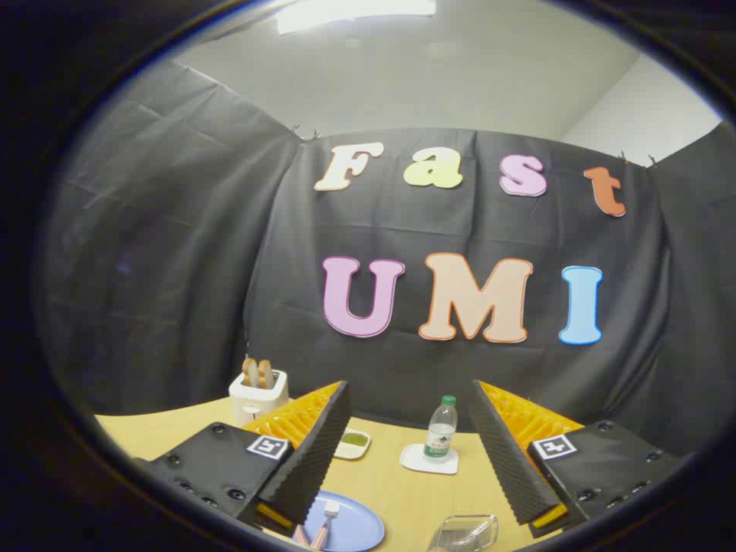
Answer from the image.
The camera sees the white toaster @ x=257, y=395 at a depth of 47.2 centimeters.
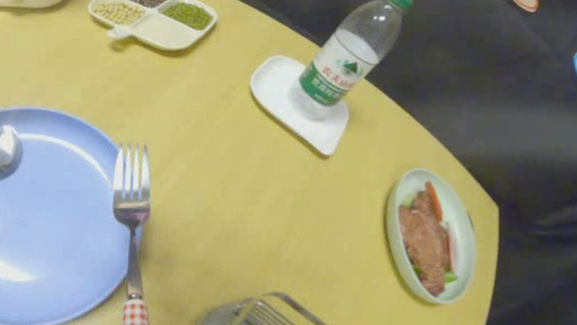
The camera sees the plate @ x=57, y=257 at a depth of 22.6 centimeters.
